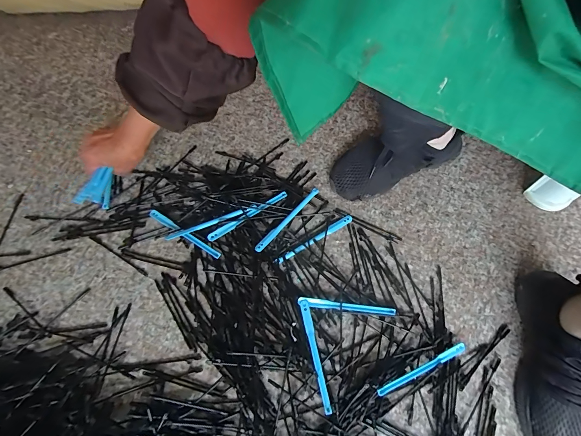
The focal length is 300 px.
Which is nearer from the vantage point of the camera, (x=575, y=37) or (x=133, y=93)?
(x=575, y=37)

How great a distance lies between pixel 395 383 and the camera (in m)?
0.403

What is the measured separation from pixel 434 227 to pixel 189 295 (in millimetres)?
406

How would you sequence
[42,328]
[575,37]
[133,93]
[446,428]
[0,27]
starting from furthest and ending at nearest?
[0,27] > [42,328] > [446,428] > [133,93] > [575,37]

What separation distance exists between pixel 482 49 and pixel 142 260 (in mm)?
485

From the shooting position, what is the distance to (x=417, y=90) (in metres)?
0.166

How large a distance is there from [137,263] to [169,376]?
0.170m

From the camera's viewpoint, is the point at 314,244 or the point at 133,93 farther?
the point at 314,244

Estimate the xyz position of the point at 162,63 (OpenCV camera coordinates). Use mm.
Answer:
(-121, -147, 289)

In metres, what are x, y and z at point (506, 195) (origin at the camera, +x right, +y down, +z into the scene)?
(0.385, -0.039, 0.513)

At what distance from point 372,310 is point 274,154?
1.016ft

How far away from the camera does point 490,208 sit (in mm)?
506

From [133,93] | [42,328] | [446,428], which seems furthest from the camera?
[42,328]

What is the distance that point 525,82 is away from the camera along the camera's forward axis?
17.3 cm

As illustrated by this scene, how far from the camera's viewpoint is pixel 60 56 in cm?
62.0

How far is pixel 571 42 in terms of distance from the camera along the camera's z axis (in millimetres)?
131

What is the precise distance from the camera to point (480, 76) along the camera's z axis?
0.167 meters

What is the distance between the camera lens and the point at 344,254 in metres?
0.479

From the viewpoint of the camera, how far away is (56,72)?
0.610 metres

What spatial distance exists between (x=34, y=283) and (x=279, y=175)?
0.403 metres

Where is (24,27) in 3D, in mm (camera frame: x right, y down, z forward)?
(-540, -389, 633)

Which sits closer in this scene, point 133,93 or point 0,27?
point 133,93

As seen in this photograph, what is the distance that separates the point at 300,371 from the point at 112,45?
2.343 feet
